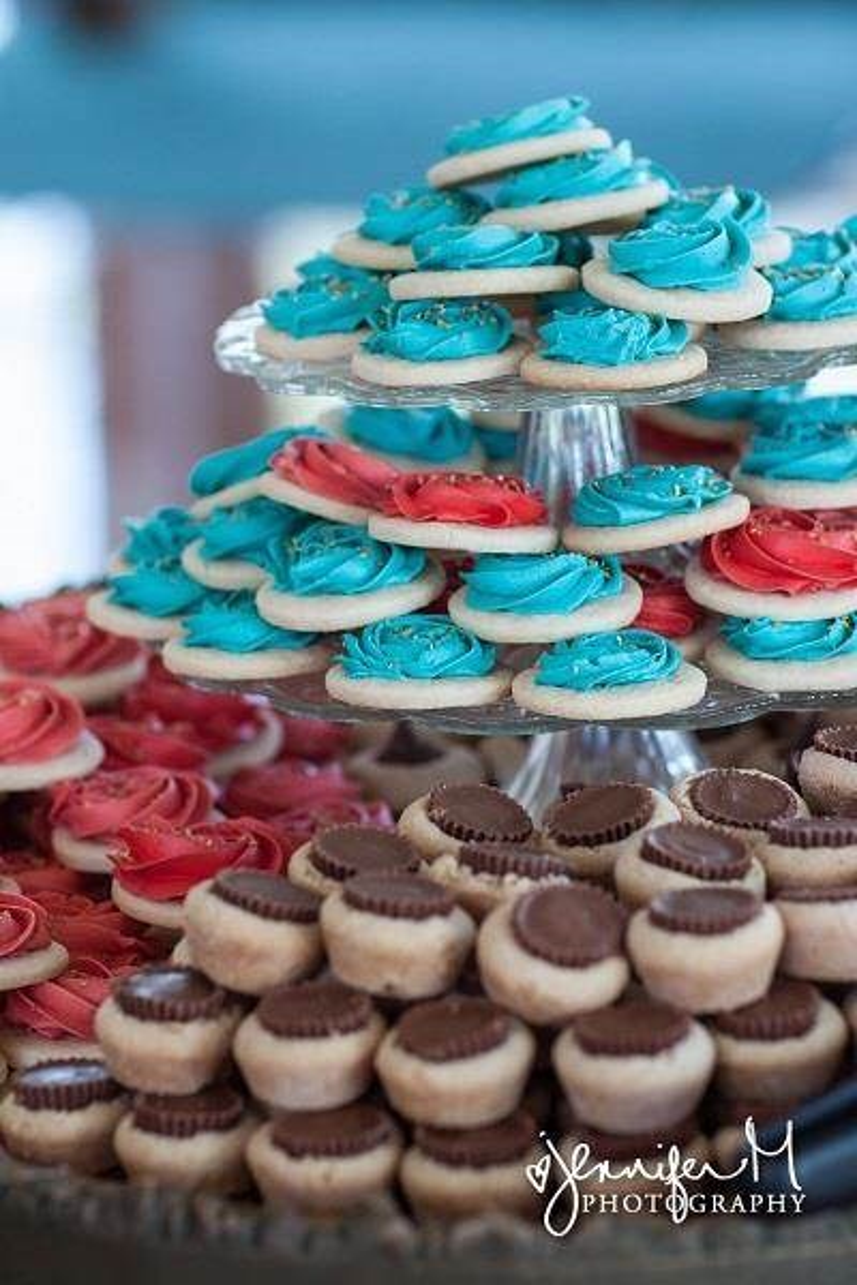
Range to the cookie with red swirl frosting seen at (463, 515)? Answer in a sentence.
The depth at the cookie with red swirl frosting seen at (463, 515) is 84 cm.
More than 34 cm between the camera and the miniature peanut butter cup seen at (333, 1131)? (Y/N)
Y.
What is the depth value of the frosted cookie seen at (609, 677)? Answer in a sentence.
The frosted cookie seen at (609, 677) is at a depth of 82 cm.
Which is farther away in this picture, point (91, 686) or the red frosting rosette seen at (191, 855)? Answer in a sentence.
Seen from the camera, of point (91, 686) and the red frosting rosette seen at (191, 855) the further one is point (91, 686).
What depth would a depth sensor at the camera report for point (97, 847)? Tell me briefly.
Point (97, 847) has a depth from the camera of 88 cm.
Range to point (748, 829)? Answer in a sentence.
From where the picture was taken, point (748, 829) is about 76 cm away.
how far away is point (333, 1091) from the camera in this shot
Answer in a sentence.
In this image, the depth of point (333, 1091) is roughly 71 cm.
